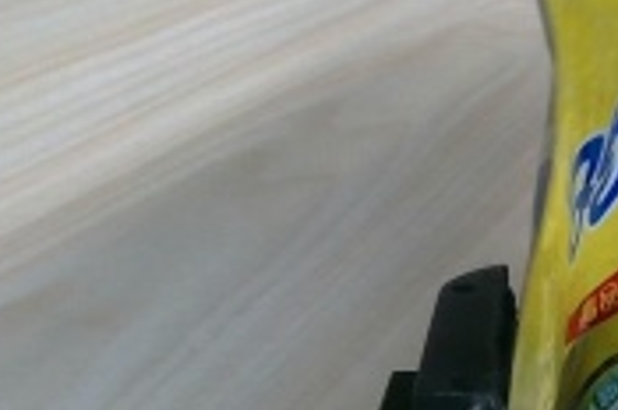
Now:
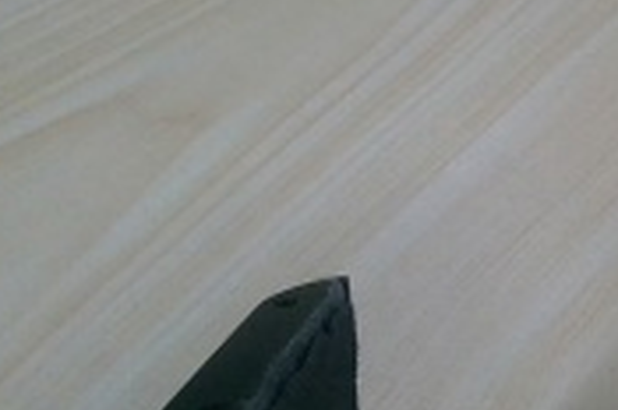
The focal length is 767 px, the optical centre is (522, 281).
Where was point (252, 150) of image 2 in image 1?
[166, 355]
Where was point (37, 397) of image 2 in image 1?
out of view
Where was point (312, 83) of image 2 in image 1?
[224, 287]
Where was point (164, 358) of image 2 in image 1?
out of view
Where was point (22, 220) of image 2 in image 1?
out of view
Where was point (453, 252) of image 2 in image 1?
out of view
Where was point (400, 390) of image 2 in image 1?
out of view
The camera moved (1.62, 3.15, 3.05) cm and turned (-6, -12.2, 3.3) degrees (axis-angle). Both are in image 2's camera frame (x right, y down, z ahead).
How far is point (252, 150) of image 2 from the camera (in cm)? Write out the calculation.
In image 1: (166, 355)
Lens distortion: small
Corrected for the turn = (166, 355) rotated by (6, 12.2, -3.3) degrees = (353, 286)
Parallax in y = 286 − 150 = 136 px
Pixels from centre = 286 − 281 = 5 px
Depth = (focal length × move down − pixels from centre × move ahead) ÷ parallax = (767 × 3.15 − 5 × 3.05) ÷ 136 = (2416.05 − 15.25) ÷ 136 = 2400.8 ÷ 136 = 17.7 cm
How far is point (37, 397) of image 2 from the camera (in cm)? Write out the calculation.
In image 1: out of view, so can't triangulate
Estimated depth ≈ 13.7 cm
